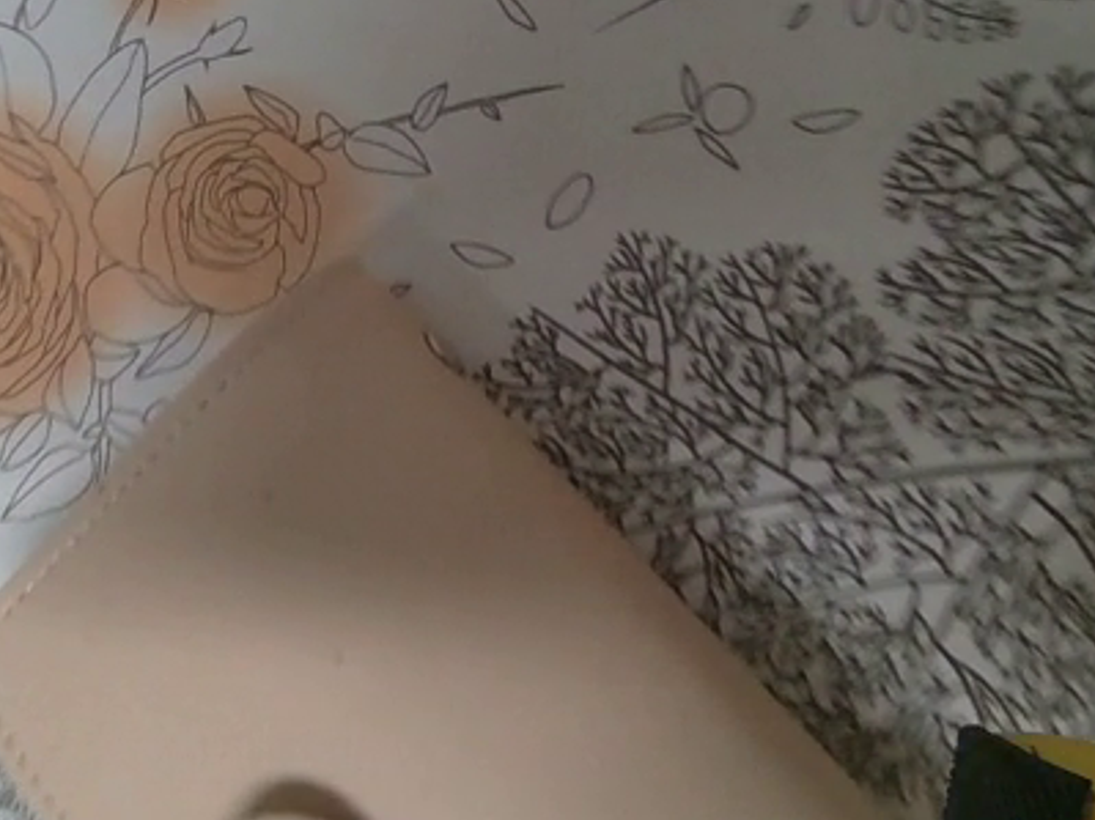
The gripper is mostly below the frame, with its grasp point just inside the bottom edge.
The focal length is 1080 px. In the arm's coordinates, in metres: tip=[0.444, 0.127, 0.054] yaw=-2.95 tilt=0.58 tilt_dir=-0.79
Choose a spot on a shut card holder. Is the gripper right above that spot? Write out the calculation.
Shut card holder: at (434, 662)
Going straight down, the gripper lands at: (503, 715)
Offset right in the image ~ -0.007 m
Offset up in the image ~ 0.005 m
Image right, in the arm's axes = (cos(yaw), sin(yaw)) = (cos(-2.95), sin(-2.95)) = (-0.982, -0.190)
Image up, in the arm's axes = (-sin(yaw), cos(yaw)) = (0.190, -0.982)
Move = offset right * image right + offset up * image up = -0.007 * (-0.982, -0.190) + 0.005 * (0.190, -0.982) = (0.008, -0.004) m
Goal = tip + move = (0.444, 0.127) + (0.008, -0.004) = (0.452, 0.123) m
Distance to move = sqrt(0.008**2 + (-0.004)**2) = 0.009 m
Lined up (within 0.02 m)? 0.009 < 0.02, so yes
